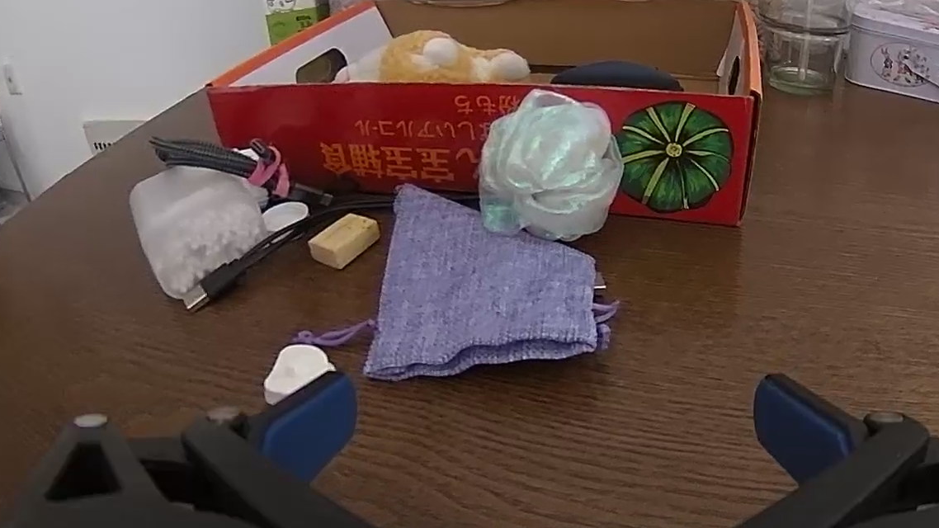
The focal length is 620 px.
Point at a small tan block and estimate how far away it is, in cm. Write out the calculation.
Pixel: (343, 240)
Edges: (316, 261), (376, 219)
Size in pixels = √((376 − 316)² + (261 − 219)²) = 73 px
Real size ≈ 3.7 cm
Depth = focal length × real size ÷ size in pixels = 620 × 3.7 ÷ 73 = 31.4 cm
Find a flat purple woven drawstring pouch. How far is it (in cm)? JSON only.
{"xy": [486, 289], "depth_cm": 23.9}
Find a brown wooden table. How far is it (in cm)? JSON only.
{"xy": [886, 298], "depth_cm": 24.7}
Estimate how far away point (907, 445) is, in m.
0.075
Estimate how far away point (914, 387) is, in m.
0.202
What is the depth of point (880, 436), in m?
0.079
